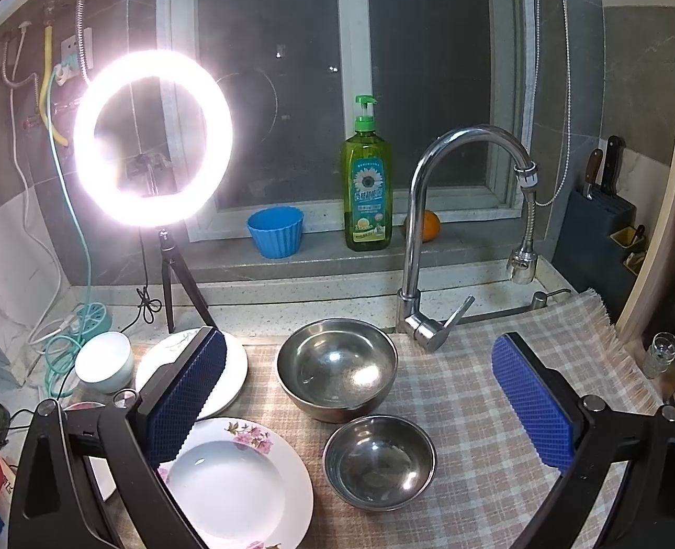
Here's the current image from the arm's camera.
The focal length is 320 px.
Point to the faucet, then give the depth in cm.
(414, 249), 42.1 centimeters
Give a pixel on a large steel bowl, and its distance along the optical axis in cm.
(337, 368), 41.1 centimeters
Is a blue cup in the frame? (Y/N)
Y
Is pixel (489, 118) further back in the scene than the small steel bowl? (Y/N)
Y
